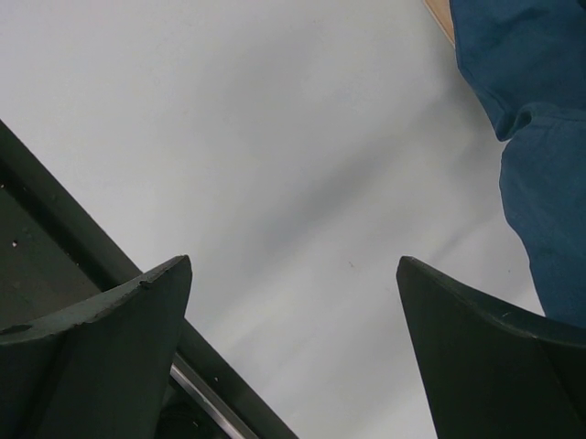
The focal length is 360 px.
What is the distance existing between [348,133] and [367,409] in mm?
293

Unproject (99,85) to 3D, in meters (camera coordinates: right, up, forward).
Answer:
(-0.188, 0.130, 0.338)

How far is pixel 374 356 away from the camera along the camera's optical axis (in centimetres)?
37.8

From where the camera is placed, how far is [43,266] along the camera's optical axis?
0.35 m

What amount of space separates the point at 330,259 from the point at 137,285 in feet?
0.89

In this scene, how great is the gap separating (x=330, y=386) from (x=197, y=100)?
1.058 feet

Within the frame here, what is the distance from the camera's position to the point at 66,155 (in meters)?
0.34

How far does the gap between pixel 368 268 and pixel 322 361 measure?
0.11 metres

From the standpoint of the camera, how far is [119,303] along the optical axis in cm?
9.3

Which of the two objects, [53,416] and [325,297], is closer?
[53,416]

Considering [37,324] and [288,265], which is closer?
[37,324]

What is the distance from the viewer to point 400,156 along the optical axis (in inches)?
14.06

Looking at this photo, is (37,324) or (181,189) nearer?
(37,324)

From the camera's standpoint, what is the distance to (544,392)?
0.06 meters

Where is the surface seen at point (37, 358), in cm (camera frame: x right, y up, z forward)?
(-4.5, -2.4, 6.2)

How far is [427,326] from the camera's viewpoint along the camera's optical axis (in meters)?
0.12

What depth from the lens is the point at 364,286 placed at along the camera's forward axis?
0.37 m

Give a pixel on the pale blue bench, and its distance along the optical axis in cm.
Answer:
[276,120], 34.8 cm
